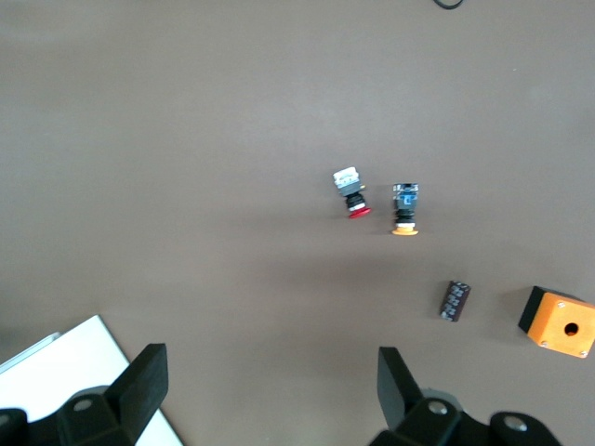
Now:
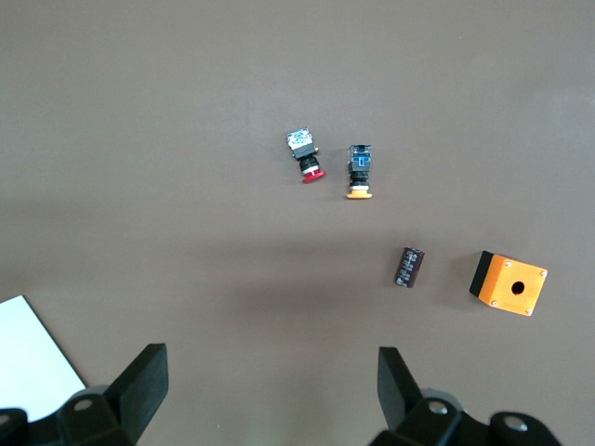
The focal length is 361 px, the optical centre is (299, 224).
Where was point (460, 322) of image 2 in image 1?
[507, 356]
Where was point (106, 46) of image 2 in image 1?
[166, 93]
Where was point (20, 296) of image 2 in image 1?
[96, 316]
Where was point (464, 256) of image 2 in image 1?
[513, 291]
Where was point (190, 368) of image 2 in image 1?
[241, 386]
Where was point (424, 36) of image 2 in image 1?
[475, 71]
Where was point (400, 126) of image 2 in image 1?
[447, 162]
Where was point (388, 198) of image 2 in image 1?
[434, 232]
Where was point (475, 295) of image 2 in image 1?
[524, 331]
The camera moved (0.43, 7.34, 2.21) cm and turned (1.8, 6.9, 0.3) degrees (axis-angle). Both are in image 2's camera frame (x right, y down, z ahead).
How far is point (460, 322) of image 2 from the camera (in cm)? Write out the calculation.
Match in image 1: (507, 356)
Lens distortion: small
With the camera's turn undone = (507, 356) rotated by (-1.8, -6.9, -0.3) degrees = (455, 360)
Parallax in y = 360 - 322 = 38 px
Pixels from centre = 360 - 224 = 136 px
Depth = (focal length × move down - pixels from centre × move ahead) / parallax = (361 × 7.34 - 136 × 2.21) / 38 = (2649.74 - 300.56) / 38 = 2349.18 / 38 = 61.8 cm
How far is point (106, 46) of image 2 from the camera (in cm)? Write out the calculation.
Match in image 1: (166, 93)
Lens distortion: small
With the camera's turn undone = (166, 93) rotated by (-1.8, -6.9, -0.3) degrees = (115, 100)
Parallax in y = 100 - 46 = 54 px
Pixels from centre = 100 - 224 = -124 px
Depth = (focal length × move down - pixels from centre × move ahead) / parallax = (361 × 7.34 - (-124) × 2.21) / 54 = (2649.74 - (-274.04)) / 54 = 2923.78 / 54 = 54.1 cm
